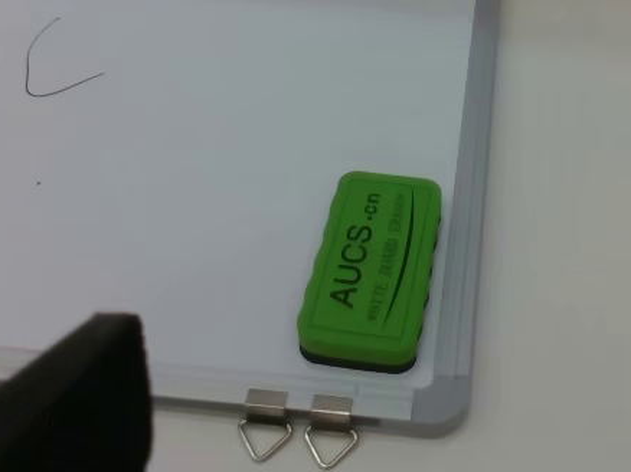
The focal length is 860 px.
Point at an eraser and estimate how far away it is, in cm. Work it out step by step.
Position in the image: (372, 271)
Edge pixels: (316, 260), (429, 281)
Size in the image = √((429 − 316)² + (281 − 260)²) = 115 px
Physical size ≈ 5.8 cm
Distance from the camera = focal length × physical size / size in the image = 860 × 5.8 / 115 = 43.4 cm
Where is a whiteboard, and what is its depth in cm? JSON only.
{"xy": [221, 156], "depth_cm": 51.9}
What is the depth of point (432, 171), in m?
0.511
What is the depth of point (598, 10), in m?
0.628
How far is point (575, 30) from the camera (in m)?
0.611
